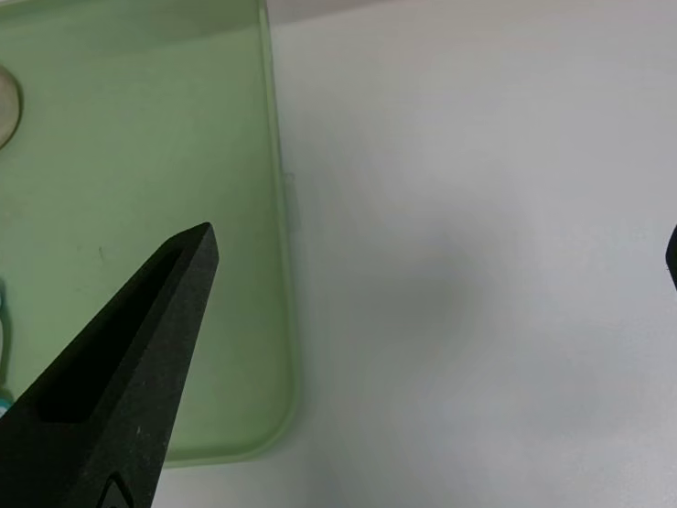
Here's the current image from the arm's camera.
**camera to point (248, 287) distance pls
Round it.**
31 centimeters

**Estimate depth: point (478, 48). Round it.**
30 centimeters

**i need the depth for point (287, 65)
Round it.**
33 centimeters

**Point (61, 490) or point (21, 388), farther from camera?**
point (21, 388)

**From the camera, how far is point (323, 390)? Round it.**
29 centimeters

